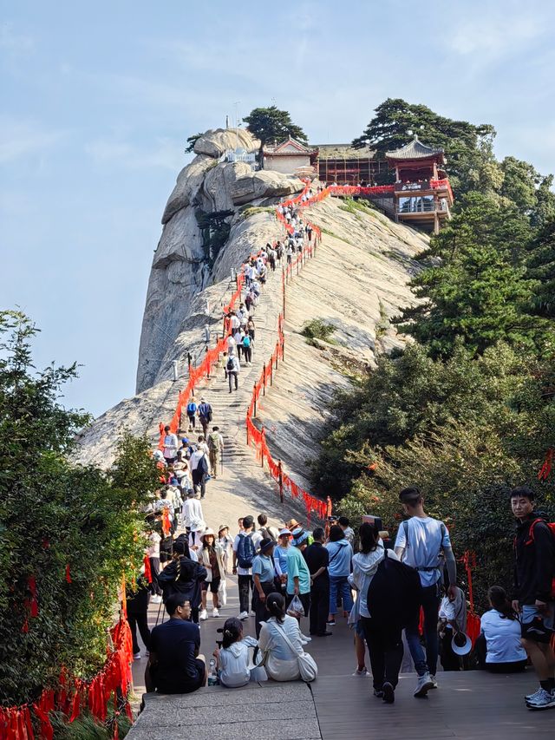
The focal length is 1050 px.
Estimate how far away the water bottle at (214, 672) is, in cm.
945.7
